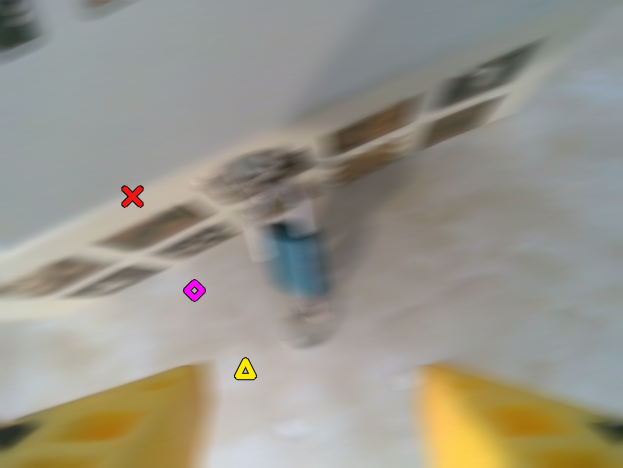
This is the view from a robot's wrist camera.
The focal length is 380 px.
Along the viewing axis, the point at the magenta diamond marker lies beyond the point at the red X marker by 7.9 centimeters.
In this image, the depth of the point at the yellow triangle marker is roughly 16.1 centimeters.
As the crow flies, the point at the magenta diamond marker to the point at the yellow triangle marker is 4.1 centimeters.
